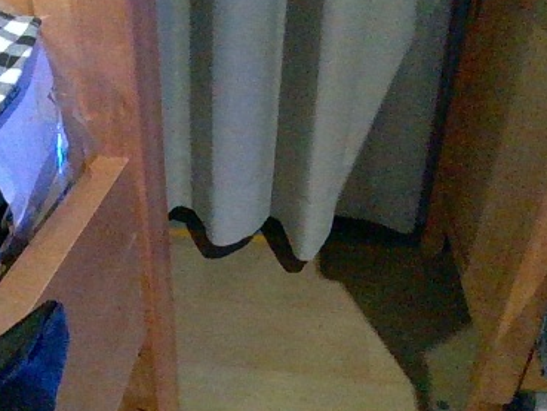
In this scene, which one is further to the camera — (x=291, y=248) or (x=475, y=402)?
(x=291, y=248)

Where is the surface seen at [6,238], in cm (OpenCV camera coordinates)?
(-13.0, 1.6, 28.2)

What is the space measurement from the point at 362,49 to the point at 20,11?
53.2cm

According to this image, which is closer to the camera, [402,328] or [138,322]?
[138,322]

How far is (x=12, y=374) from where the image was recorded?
81 millimetres

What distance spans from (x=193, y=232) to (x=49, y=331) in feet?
3.00

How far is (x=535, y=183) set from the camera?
52.3 centimetres

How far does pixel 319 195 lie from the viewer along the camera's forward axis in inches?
34.52

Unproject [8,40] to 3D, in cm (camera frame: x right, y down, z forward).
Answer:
(-14.1, -8.8, 30.8)

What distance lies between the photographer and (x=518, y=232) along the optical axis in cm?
55.3

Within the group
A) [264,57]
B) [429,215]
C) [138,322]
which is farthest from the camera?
[429,215]

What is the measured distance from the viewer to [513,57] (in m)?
0.61

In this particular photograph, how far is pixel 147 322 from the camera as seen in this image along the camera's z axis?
0.46m

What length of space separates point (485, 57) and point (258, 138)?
0.31m

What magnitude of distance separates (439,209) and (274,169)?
25.5 cm

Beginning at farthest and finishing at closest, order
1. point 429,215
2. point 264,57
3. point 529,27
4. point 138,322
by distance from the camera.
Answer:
point 429,215 > point 264,57 > point 529,27 > point 138,322

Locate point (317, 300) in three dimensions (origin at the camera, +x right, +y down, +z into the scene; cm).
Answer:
(6.4, 13.9, 87.2)

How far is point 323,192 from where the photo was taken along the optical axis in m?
0.88

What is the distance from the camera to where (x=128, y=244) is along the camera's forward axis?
39.8cm

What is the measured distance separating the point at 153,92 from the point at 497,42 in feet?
1.41

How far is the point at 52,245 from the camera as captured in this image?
298 millimetres

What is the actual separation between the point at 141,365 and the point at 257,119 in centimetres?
41.5

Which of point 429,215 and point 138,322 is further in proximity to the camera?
point 429,215
